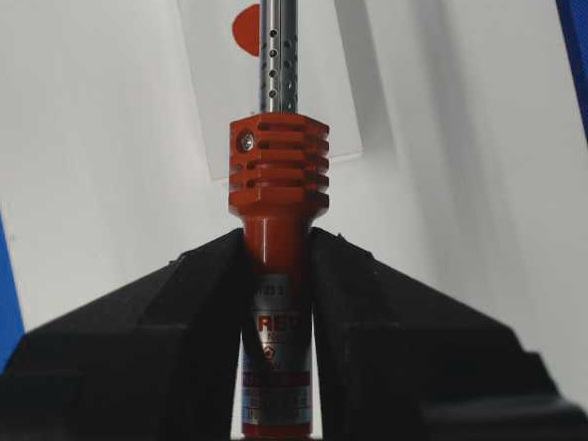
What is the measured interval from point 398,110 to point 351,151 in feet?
0.103

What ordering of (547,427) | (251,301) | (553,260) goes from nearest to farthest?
(547,427), (251,301), (553,260)

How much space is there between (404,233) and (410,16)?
0.268 ft

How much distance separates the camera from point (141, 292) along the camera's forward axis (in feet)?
0.330

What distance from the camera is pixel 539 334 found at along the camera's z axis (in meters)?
0.240

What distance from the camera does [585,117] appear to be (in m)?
0.246

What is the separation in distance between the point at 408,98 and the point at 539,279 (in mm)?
83

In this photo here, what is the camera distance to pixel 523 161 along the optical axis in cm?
24.3

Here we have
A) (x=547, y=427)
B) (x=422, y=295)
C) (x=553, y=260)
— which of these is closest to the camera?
(x=547, y=427)

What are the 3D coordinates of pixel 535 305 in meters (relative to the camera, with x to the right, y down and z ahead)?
(0.089, 0.031, 0.241)

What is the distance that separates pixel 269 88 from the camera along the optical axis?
0.154 m

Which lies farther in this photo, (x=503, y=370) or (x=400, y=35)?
(x=400, y=35)

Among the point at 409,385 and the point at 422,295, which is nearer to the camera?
the point at 409,385

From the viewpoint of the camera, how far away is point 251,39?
0.228m

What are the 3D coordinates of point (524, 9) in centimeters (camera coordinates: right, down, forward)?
(8.6, -7.9, 24.5)

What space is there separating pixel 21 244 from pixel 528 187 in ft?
0.627

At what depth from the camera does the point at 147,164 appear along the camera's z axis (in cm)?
24.3

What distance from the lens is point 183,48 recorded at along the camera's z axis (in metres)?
0.244

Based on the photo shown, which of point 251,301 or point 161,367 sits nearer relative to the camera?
point 161,367

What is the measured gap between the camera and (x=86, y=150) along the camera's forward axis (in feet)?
0.799

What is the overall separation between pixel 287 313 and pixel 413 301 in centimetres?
5.2

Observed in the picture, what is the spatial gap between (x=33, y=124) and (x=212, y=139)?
0.071m

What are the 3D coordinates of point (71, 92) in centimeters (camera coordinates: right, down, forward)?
(-8.4, -4.9, 24.4)
